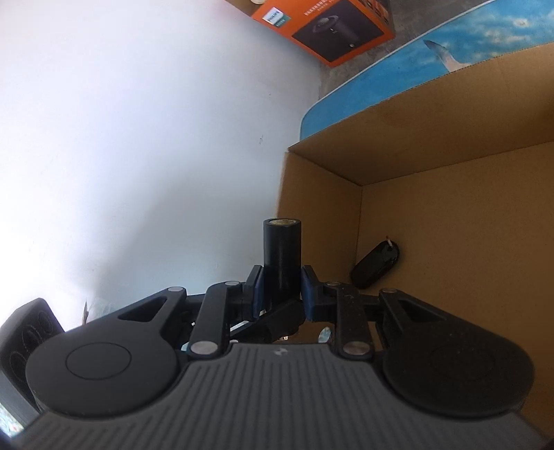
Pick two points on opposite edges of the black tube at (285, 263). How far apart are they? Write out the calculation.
Real size ≈ 1.9 cm
Endpoints: (264, 263), (300, 263)
Size in the image = 300 - 264 = 36 px
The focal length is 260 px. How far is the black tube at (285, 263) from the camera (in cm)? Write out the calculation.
Distance from the camera = focal length × real size / size in the image = 260 × 1.9 / 36 = 13.7 cm
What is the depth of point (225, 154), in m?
0.930
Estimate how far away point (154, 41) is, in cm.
78.5
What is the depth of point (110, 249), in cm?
66.5
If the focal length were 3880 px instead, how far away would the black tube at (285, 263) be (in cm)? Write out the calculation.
Distance from the camera = focal length × real size / size in the image = 3880 × 1.9 / 36 = 204.8 cm
